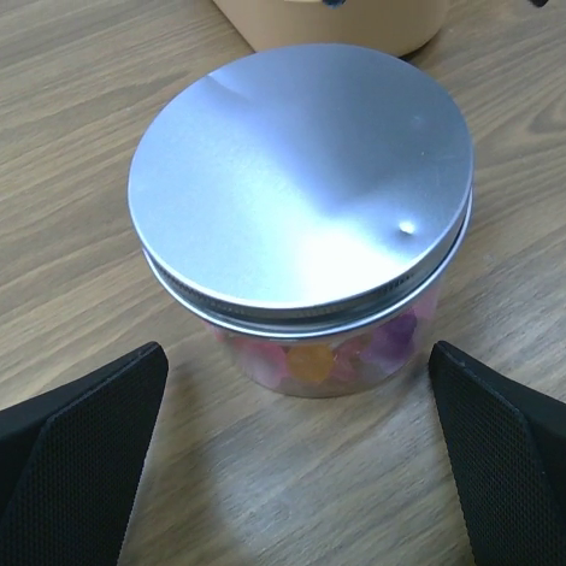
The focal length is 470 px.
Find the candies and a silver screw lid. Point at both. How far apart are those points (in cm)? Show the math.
Candies: pixel (326, 358), depth ≈ 12.1 cm
Silver screw lid: pixel (301, 181), depth ≈ 10.6 cm
Offset across the image ≈ 4.2 cm
Depth offset = 12.1 − 10.6 = 1.5 cm
Total distance = √(offset across the image² + depth offset²) = √(4.2² + 1.5²) = 4.5 cm
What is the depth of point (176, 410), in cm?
15.3
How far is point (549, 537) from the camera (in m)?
0.075
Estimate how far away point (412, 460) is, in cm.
14.0
